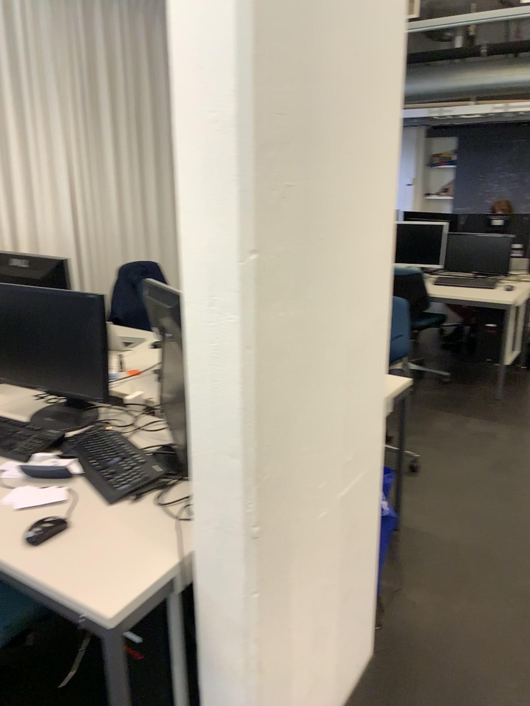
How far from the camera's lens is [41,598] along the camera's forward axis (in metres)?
1.27

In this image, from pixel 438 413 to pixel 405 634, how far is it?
2.07m

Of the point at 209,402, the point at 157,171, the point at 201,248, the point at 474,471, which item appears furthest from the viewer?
the point at 157,171

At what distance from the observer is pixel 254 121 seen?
1.00 metres

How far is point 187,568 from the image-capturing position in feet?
4.55

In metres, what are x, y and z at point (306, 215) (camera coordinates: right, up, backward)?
(0.09, 0.26, -1.19)

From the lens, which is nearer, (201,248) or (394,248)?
(201,248)

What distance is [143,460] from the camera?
1.74 m

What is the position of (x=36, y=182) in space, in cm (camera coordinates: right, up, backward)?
(-147, 105, -379)

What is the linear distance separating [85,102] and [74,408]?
2718mm

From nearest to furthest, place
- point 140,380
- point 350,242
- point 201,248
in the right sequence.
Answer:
point 201,248 < point 350,242 < point 140,380

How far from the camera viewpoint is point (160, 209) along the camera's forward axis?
188 inches

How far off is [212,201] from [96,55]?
366 cm

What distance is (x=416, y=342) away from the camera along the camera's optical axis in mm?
4715

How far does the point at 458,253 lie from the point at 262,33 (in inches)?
158

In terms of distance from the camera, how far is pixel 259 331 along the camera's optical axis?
43.8 inches

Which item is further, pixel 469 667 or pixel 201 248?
pixel 469 667

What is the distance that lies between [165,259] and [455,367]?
8.27ft

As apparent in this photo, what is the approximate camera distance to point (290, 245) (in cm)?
115

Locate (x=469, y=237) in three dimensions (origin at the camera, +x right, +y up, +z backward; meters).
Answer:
(1.65, 0.87, -4.72)

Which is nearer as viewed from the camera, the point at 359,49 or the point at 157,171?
the point at 359,49

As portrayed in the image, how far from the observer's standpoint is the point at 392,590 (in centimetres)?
229

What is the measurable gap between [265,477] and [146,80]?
4.10 metres
